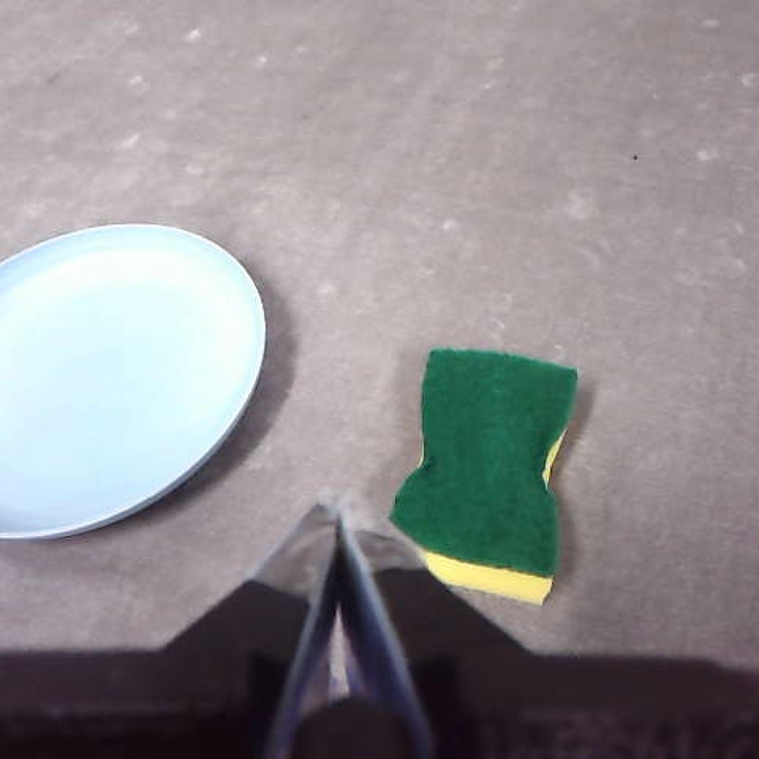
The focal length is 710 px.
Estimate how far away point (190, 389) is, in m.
0.379
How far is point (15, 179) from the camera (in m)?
0.522
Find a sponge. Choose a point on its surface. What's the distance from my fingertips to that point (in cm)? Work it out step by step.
Where the fingertips would meet: at (339, 515), depth ≈ 13.4 cm
Sponge: at (476, 505), depth ≈ 28.8 cm
Ahead = object depth - fingertip depth = 28.8 - 13.4 = 15.4 cm
Right of the fingertips ≈ 5.5 cm
Down from the fingertips ≈ 2.6 cm
Distance = √(ahead² + right² + down²) = √(15.4² + 5.5² + 2.6²) = 16.6 cm
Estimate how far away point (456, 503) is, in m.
0.290
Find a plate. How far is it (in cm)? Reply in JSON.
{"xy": [71, 386], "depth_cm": 39.3}
